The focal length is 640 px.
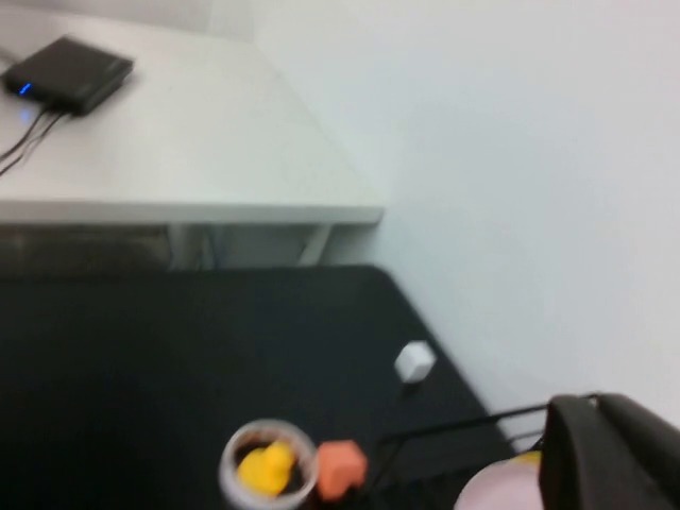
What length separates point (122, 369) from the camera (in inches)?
26.12

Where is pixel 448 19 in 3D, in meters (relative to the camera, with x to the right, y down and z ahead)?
(0.148, -0.333, 0.866)

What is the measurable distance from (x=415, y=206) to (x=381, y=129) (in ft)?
0.493

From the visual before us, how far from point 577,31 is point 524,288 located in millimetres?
292

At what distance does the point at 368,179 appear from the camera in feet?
3.435

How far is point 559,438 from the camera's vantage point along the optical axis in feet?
0.355

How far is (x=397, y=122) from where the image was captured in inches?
38.45

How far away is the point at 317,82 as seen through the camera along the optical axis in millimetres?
1172

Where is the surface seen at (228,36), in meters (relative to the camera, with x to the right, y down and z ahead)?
(-0.236, -0.502, 1.401)

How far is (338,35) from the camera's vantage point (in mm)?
1097

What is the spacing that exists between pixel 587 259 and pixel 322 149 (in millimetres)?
533

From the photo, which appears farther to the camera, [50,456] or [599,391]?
[599,391]

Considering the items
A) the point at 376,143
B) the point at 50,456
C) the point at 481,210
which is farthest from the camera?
the point at 376,143

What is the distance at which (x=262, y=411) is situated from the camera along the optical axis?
2.231 feet

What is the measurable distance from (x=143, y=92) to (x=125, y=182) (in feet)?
0.873

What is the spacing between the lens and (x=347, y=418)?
28.01 inches

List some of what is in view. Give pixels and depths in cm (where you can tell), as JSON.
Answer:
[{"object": "rack", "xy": [457, 430]}, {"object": "white desk", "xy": [160, 159], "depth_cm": 92.1}, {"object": "plate", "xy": [498, 495], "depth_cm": 58.2}]

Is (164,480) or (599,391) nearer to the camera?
(164,480)
